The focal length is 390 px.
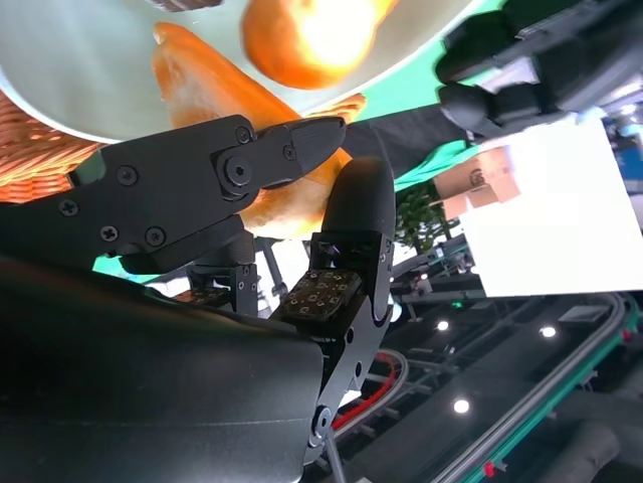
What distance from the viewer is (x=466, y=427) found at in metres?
3.371

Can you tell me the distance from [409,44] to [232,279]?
16.4 centimetres

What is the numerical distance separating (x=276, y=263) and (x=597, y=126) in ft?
5.997

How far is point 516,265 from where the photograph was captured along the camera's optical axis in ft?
8.365

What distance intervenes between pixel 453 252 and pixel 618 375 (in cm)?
414.7

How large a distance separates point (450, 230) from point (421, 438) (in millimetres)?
2366

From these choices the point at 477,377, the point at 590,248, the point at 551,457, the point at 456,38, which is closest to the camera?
the point at 456,38

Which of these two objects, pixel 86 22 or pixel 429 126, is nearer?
pixel 86 22

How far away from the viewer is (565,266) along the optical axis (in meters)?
2.282

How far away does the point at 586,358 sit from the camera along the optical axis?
11.017 feet

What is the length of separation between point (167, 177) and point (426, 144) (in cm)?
118.9

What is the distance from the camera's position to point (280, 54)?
14.8 cm

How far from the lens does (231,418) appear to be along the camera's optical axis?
67 millimetres

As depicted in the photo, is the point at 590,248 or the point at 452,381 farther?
the point at 452,381

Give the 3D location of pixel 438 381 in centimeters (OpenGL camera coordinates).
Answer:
(122.3, -154.3, -424.1)

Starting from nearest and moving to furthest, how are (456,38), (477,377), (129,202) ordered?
(129,202)
(456,38)
(477,377)

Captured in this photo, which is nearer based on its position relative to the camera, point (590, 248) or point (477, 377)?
point (590, 248)

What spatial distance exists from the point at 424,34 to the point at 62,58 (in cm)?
17.0

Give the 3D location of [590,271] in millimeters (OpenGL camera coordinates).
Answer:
(1487, -173, -2175)

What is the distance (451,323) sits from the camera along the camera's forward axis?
5376 mm

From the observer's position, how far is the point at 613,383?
3.145 m

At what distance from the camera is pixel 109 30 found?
0.576ft

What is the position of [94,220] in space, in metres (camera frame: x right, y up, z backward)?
(-0.043, 0.004, -0.072)
